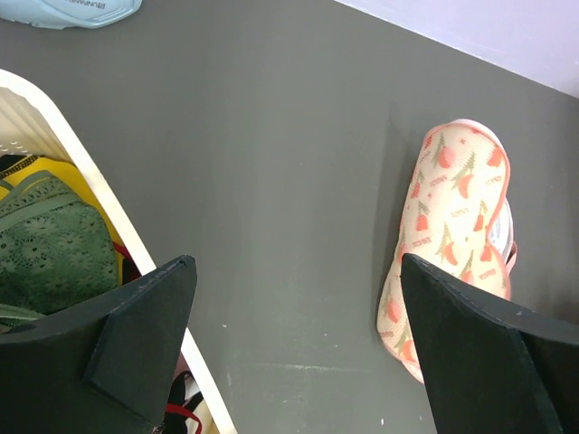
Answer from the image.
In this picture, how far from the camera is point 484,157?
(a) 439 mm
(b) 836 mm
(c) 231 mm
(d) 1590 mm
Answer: a
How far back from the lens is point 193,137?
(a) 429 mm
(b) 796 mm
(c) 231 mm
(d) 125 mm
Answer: a
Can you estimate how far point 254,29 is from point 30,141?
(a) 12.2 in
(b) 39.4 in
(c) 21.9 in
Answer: a
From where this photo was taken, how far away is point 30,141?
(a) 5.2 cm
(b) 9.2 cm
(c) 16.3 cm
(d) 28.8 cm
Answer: d
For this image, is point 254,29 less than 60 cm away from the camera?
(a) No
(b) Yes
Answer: b
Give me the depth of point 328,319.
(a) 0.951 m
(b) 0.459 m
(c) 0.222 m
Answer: b
